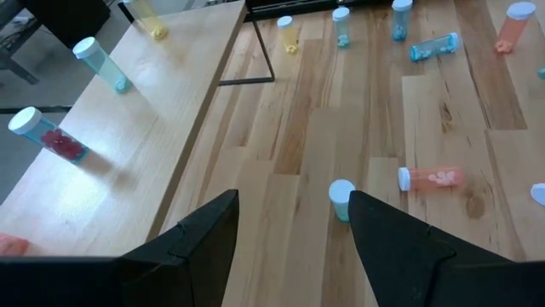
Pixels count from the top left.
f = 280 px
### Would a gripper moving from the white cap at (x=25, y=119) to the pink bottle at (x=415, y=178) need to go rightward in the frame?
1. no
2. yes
2

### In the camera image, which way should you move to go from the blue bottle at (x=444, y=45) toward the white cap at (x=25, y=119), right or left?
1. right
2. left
2

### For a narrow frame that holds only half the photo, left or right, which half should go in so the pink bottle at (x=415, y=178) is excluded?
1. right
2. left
2

